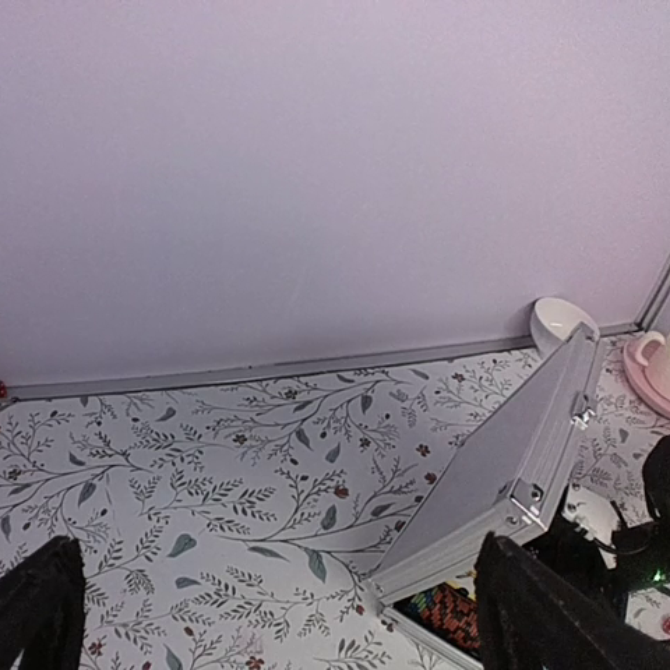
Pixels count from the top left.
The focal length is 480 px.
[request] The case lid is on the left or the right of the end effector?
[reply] right
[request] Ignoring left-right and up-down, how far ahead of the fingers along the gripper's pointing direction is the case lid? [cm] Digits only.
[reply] 11.8
